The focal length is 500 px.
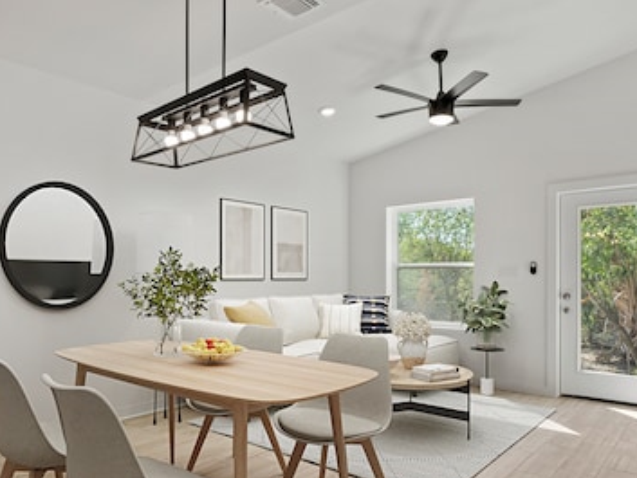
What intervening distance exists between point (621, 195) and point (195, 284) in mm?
3948

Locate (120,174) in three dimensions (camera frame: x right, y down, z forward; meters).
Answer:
(-1.61, -0.51, 4.30)

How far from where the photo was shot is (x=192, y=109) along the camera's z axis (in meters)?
2.69

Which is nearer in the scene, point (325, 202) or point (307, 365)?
point (307, 365)

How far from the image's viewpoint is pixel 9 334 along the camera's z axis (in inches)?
143

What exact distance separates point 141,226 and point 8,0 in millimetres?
1710

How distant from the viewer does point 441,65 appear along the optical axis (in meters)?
4.38

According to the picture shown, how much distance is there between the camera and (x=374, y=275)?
20.6 feet

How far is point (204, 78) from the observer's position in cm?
404

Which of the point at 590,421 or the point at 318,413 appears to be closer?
the point at 318,413

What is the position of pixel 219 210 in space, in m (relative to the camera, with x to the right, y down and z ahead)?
(-0.96, -0.26, 5.08)

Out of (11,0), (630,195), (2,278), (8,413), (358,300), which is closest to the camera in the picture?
(8,413)

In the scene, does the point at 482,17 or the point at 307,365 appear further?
the point at 482,17

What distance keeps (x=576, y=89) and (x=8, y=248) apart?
497 cm

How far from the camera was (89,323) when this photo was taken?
4031mm

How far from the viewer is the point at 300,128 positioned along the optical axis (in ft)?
17.2

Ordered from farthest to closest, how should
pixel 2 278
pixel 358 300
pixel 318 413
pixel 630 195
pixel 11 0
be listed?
pixel 358 300 → pixel 630 195 → pixel 2 278 → pixel 11 0 → pixel 318 413

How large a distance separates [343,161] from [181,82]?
2.80 meters

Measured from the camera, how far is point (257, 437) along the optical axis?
3.61 metres

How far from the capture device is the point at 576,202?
468 cm

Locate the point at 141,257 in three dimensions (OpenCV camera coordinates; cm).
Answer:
(-143, 17, 421)

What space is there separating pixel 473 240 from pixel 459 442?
102 inches

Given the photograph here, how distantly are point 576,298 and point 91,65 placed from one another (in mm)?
4557
